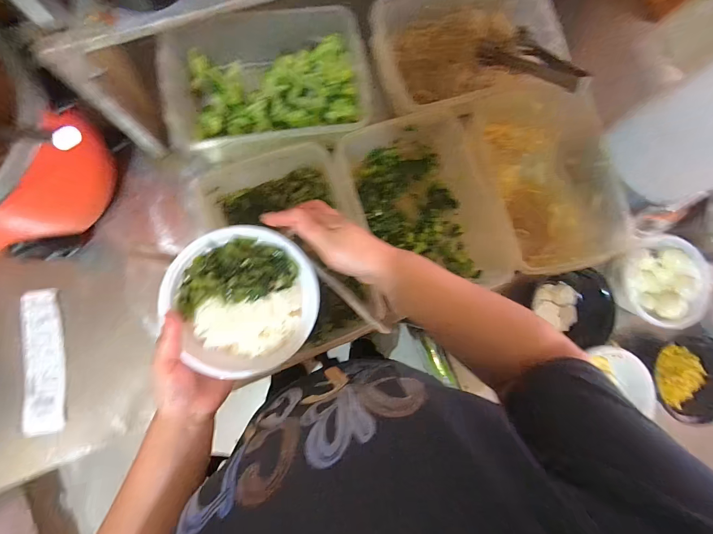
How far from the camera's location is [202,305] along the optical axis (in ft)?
1.218

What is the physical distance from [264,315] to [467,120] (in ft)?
1.492

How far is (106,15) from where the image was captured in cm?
34.5

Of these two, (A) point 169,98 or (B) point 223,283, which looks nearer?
(B) point 223,283

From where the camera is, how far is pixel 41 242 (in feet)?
1.594

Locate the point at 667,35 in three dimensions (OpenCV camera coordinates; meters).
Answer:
(0.790, -0.590, 0.842)

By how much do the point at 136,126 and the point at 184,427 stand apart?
0.430 meters

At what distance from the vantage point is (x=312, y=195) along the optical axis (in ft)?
1.828

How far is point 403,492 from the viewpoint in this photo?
0.698ft

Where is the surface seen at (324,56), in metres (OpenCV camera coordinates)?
(-0.055, -0.363, 0.571)

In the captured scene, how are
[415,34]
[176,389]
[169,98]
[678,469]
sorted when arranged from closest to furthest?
1. [678,469]
2. [176,389]
3. [169,98]
4. [415,34]

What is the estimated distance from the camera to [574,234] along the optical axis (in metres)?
0.619

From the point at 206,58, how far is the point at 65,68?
25.9cm

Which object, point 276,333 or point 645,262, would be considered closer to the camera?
point 276,333

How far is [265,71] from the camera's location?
0.590 m

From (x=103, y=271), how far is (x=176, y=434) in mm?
396

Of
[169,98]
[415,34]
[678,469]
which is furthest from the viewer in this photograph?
[415,34]

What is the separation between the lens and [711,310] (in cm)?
63.3

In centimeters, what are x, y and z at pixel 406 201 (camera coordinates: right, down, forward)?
(9.0, -11.7, 59.5)

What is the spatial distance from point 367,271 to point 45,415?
0.574 metres

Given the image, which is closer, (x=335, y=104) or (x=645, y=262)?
(x=335, y=104)

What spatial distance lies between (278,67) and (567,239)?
2.026ft

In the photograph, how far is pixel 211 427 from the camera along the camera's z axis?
36.8cm
